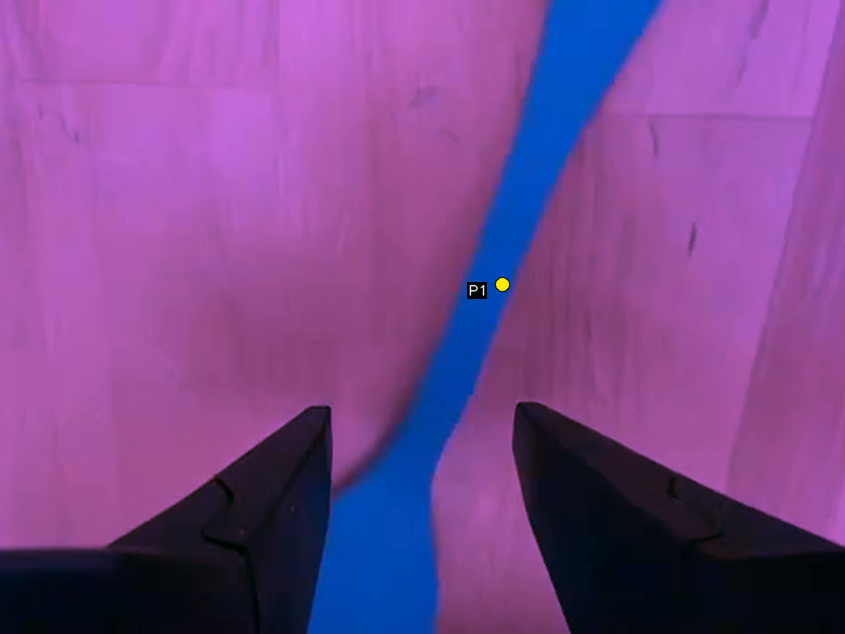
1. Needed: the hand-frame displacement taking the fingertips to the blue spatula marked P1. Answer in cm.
Right 1.6 cm, up 2.5 cm, forward 0.7 cm.
